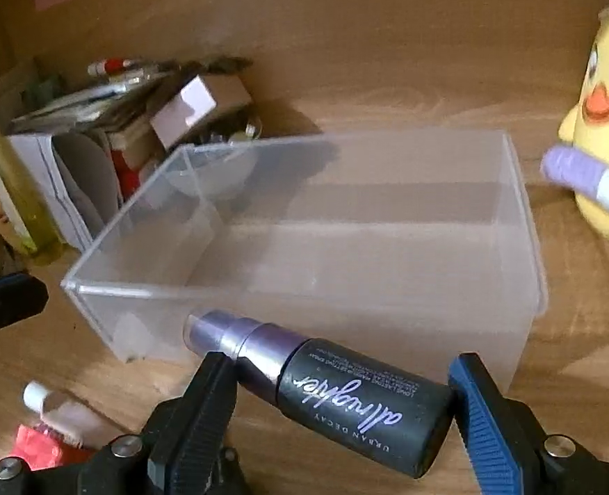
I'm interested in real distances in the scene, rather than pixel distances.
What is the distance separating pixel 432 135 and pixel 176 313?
0.648ft

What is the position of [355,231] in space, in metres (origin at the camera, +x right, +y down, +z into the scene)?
(0.039, -0.012, 0.331)

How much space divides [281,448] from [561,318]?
0.179 m

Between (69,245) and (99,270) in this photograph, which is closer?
(99,270)

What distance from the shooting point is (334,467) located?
19.2 cm

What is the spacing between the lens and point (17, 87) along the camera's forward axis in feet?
1.369

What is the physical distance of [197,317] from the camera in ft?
0.468

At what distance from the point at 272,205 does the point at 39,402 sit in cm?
23.8

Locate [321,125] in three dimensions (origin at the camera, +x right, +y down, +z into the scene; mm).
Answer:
(16, -121, 412)

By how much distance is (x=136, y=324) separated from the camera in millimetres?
240

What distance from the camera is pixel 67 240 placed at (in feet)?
1.361

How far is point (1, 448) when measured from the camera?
23.2 centimetres

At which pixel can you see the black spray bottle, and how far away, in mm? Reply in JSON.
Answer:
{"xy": [347, 400], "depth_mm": 99}

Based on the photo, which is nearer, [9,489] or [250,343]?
[9,489]

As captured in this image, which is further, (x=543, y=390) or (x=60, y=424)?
(x=60, y=424)

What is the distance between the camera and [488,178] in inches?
11.12

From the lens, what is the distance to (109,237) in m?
0.264

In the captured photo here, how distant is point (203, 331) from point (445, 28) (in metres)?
0.315
